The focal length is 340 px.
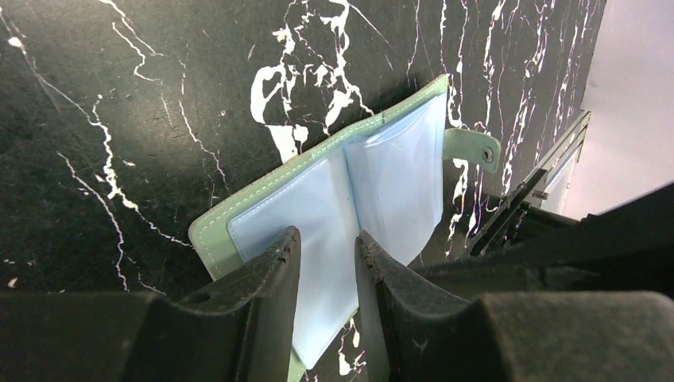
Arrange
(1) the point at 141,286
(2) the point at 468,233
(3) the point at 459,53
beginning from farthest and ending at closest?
(2) the point at 468,233 > (3) the point at 459,53 > (1) the point at 141,286

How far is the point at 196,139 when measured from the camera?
11.2 cm

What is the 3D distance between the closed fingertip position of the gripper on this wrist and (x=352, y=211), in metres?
0.030

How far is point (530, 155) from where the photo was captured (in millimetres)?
399

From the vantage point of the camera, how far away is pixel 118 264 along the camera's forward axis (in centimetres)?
10.6

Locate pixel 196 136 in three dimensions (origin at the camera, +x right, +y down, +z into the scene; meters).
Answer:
(-0.044, -0.019, 0.112)

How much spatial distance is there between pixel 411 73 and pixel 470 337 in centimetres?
17.2

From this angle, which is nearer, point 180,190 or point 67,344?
point 67,344

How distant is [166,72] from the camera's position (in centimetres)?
10.0

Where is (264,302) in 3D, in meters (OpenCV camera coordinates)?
(-0.014, 0.023, 0.075)

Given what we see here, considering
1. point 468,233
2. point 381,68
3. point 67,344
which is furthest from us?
point 468,233

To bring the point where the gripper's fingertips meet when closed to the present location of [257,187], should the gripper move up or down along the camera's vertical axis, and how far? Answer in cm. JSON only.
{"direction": "up", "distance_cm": 2.0}

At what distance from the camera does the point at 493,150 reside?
0.664 feet

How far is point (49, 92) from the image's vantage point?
0.271 feet

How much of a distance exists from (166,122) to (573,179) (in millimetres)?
709

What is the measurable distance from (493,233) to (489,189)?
55 millimetres

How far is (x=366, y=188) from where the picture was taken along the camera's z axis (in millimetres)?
168

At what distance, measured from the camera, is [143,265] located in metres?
0.111

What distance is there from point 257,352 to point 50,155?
72mm

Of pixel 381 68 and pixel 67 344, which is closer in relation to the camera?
pixel 67 344

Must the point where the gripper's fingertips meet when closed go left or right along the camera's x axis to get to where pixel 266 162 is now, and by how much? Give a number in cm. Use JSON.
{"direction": "left", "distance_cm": 2.3}

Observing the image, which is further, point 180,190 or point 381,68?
point 381,68

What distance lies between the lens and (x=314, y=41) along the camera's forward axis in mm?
134

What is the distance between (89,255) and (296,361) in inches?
4.50

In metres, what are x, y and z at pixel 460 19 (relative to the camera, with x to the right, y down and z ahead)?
(0.078, -0.105, 0.204)

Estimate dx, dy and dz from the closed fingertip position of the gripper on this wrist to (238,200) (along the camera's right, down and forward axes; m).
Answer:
(-0.032, -0.015, -0.022)

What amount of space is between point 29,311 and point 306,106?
0.391 ft
